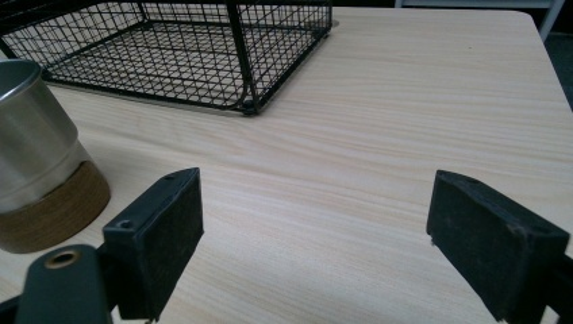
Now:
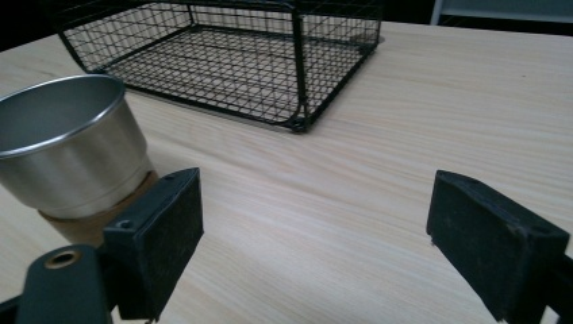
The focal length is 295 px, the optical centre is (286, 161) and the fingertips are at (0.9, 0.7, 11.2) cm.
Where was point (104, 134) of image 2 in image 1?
[15, 116]
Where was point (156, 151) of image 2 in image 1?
[101, 146]
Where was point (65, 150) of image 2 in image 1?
out of view
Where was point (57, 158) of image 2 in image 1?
out of view
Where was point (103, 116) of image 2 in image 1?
[11, 95]
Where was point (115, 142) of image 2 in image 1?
[31, 126]
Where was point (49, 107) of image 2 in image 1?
out of view
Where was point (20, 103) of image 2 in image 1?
out of view
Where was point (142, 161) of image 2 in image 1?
[71, 149]
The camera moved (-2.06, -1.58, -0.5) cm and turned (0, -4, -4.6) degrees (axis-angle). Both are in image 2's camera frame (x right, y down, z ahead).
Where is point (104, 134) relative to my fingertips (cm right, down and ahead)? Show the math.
Same point in image 1: (15, 116)
Lens distortion: small
Corrected for the turn = (15, 116) rotated by (0, 4, 4.6) degrees = (55, 99)
Shift in x = 55 - 104 = -49 px
Pixels from centre = 55 - 286 = -231 px
Depth = (focal length * move right - pixels from centre * move ahead) / shift = (295 * (-2.06) - (-231) * (-0.5)) / (-49) = (-607.7 - 115.5) / (-49) = -723.2 / (-49) = 14.8 cm
Right of the camera = (x - centre x) * depth / focal length = (104 - 286) * 14.8 / 295 = -9.1 cm
Down from the camera = (y - centre y) * depth / focal length = (134 - 161) * 14.8 / 295 = -1.4 cm
From the fingertips = (right, down, depth) - fingertips = (-9.1, -1.4, 14.8) - (0.9, 0.7, 11.2) = (-10.0, -2.1, 3.6) cm
Would closing now pinch that exact spot? no
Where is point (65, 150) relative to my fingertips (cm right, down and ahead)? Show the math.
Same point in image 1: out of view, so can't triangulate
Depth ~ 13.2 cm
Right of the camera = (x - centre x) * depth / focal length = (65 - 286) * 13.2 / 295 = -9.9 cm
Down from the camera = (y - centre y) * depth / focal length = (150 - 161) * 13.2 / 295 = -0.5 cm
From the fingertips = (right, down, depth) - fingertips = (-9.9, -0.5, 13.2) - (0.9, 0.7, 11.2) = (-10.8, -1.2, 2.0) cm
Would closing now pinch that exact spot? no
